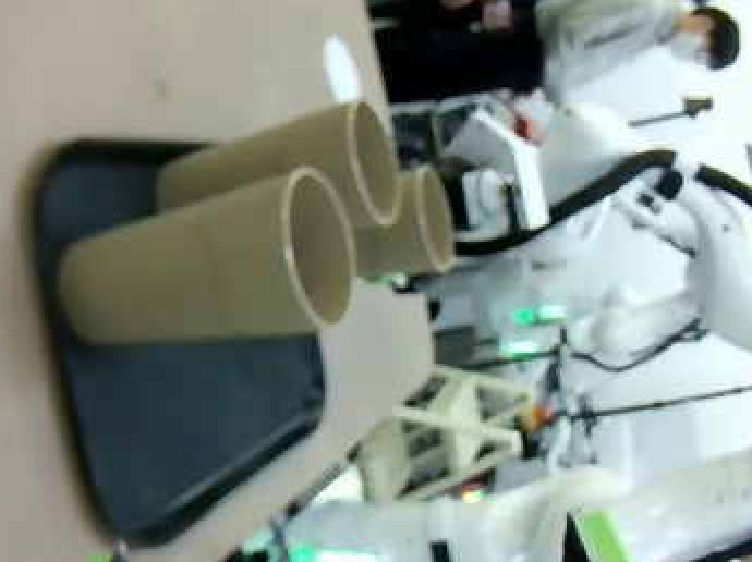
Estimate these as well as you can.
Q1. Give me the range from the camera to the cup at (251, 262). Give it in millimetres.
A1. 389 mm

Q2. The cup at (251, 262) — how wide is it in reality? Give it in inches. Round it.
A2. 3 in

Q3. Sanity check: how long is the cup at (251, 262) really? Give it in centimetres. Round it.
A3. 17 cm

